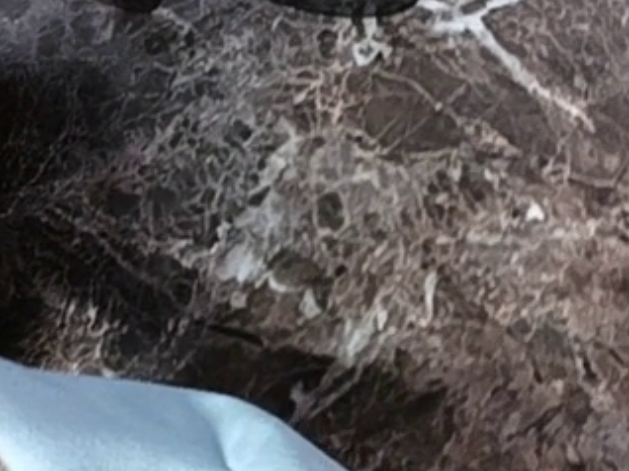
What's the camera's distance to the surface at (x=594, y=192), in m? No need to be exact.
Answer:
0.15 m.
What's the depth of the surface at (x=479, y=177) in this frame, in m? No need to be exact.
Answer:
0.16 m.
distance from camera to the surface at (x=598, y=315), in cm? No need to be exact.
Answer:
14 cm.
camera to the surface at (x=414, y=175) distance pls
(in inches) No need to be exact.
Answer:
7 in.
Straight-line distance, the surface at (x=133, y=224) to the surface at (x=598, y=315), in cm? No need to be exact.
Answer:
13 cm.
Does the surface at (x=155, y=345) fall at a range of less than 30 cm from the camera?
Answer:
Yes.
